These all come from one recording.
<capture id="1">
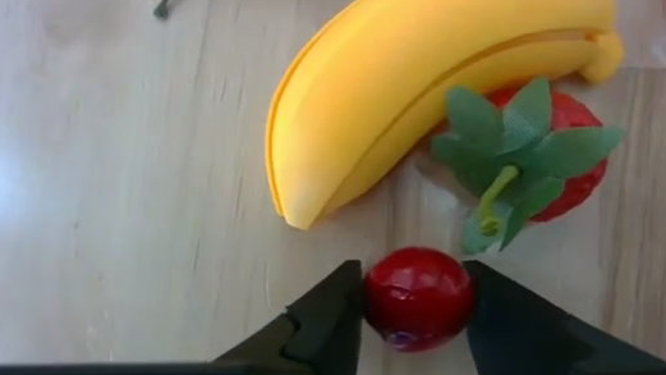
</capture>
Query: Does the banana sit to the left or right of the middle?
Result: Right.
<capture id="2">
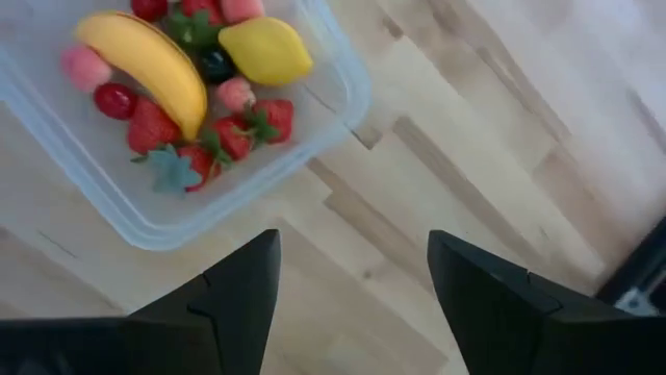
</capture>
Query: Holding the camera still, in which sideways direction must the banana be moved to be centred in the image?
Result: Right.
